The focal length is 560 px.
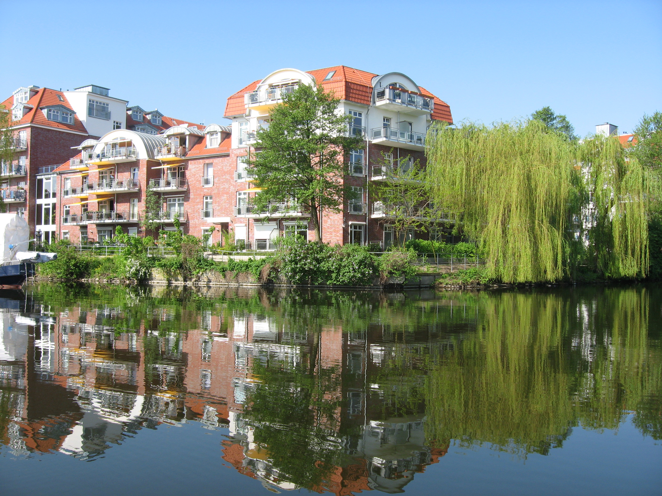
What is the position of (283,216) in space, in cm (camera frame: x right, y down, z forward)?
(-345, -231, 4041)

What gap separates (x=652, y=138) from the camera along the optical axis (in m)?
45.2

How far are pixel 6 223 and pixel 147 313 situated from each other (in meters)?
16.9

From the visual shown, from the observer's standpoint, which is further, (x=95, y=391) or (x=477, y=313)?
(x=477, y=313)

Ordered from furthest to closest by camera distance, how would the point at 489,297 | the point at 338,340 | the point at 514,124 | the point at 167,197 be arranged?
the point at 167,197, the point at 514,124, the point at 489,297, the point at 338,340

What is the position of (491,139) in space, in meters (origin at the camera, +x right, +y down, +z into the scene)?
(9.11, -6.13, 31.53)

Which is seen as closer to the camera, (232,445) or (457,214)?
(232,445)

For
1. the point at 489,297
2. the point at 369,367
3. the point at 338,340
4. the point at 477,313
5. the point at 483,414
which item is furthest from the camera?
the point at 489,297

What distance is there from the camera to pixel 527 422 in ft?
23.9

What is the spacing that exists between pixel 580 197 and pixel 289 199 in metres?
18.5

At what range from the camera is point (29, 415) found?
23.6 ft

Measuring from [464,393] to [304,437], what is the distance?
3066 millimetres

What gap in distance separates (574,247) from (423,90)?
17.9m

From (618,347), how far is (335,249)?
68.7 feet

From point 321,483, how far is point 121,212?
162 feet

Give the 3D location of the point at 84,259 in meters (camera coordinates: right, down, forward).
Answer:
(-17.70, 0.85, 39.94)

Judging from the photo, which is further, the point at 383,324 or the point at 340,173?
the point at 340,173

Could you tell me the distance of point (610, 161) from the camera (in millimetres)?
34281

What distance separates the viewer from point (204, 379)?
9195 millimetres

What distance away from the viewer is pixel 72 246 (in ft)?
135

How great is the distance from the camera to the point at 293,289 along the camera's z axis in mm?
32281

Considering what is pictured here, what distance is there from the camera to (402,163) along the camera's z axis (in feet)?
129

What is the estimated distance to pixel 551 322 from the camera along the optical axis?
1727 centimetres
